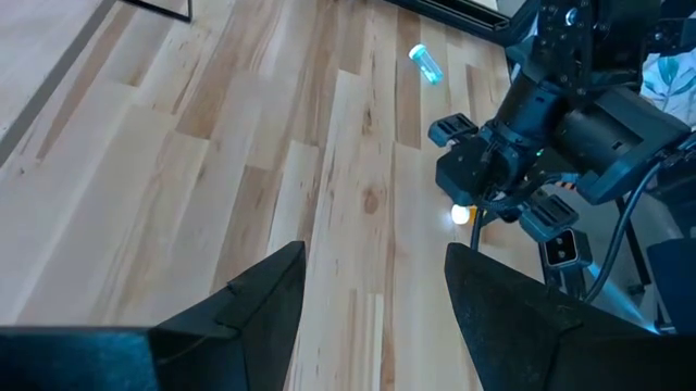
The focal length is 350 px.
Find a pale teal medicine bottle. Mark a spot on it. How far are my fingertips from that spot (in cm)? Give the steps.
Where the fingertips would meet: pixel (383, 260), depth: about 11.0 cm
Pale teal medicine bottle: pixel (419, 54), depth: about 55.9 cm
Ahead = object depth - fingertip depth = 55.9 - 11.0 = 44.9 cm
Right of the fingertips: about 9.9 cm
Down from the fingertips: about -24.8 cm
Straight-line distance = sqrt(ahead^2 + right^2 + down^2) = sqrt(44.9^2 + 9.9^2 + (-24.8)^2) = 52.2 cm
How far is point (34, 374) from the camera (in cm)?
3.5
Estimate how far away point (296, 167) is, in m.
0.416
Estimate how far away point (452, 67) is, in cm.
59.7
